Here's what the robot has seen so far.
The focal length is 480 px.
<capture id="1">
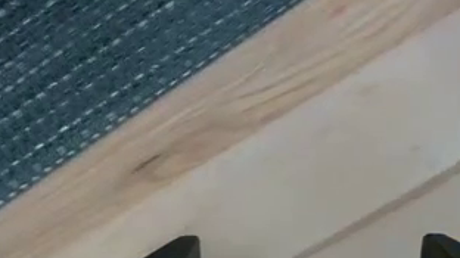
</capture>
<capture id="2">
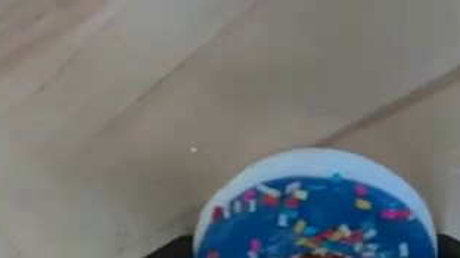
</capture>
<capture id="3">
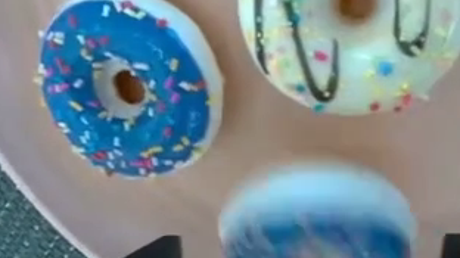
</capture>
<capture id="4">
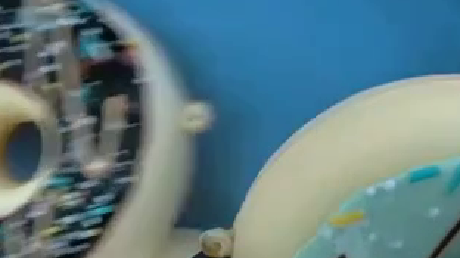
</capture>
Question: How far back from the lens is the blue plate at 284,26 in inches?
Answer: The camera is 5.4 in from the blue plate at 284,26.

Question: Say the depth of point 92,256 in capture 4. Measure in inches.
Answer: Point 92,256 in capture 4 sits about 4.4 in away.

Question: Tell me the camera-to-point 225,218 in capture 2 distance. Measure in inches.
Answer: About 3.5 in from the camera.

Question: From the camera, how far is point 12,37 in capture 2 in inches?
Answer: The camera is 3.7 in from point 12,37 in capture 2.

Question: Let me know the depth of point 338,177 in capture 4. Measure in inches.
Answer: That's 3.1 in.

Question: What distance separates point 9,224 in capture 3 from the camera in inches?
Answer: Point 9,224 in capture 3 sits about 7.3 in away.

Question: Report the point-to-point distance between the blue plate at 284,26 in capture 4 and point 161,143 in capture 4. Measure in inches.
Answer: Roughly 1.9 in in a straight line.

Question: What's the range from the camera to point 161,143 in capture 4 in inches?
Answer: Close to 4.5 in.

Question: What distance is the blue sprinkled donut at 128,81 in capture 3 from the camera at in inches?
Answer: The blue sprinkled donut at 128,81 in capture 3 sits about 5.1 in away.

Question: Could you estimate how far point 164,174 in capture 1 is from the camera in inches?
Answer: Looks like 6.5 in.

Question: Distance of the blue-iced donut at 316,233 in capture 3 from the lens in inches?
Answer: Maybe 4.3 in.

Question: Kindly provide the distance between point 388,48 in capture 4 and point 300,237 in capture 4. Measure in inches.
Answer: I get 3.0 in.

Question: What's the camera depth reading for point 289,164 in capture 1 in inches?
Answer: The depth is 6.3 in.

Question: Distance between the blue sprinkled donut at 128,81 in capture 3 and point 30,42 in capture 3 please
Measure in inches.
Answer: That's roughly 1.2 in.

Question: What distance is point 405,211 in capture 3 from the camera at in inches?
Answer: Estimated at 4.5 in.

